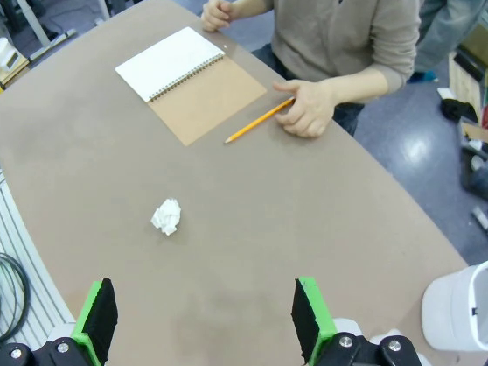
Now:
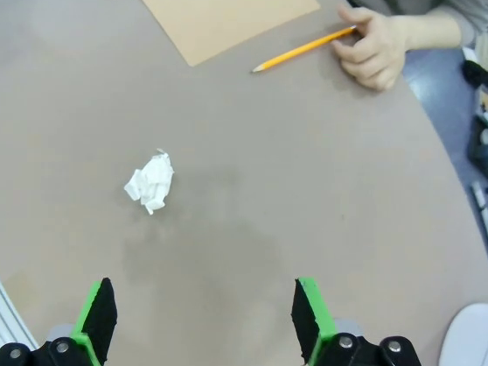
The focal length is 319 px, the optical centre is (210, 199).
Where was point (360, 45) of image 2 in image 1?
[292, 110]
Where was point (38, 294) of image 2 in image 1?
hidden
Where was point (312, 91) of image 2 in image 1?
[266, 148]
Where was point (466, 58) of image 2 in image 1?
[443, 97]
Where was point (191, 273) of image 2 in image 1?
[199, 275]
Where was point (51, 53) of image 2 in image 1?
[94, 146]
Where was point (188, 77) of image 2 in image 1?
[185, 152]
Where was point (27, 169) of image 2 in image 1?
[83, 219]
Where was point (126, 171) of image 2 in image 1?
[150, 211]
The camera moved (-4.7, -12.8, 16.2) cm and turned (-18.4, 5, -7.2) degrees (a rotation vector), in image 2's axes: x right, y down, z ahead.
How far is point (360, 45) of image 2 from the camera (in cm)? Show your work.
In image 1: (292, 110)
Lens distortion: too large to triangulate
Depth by eye: about 31.5 cm
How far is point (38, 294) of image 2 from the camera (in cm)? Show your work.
In image 1: hidden, so can't triangulate
Depth by eye: about 32.9 cm
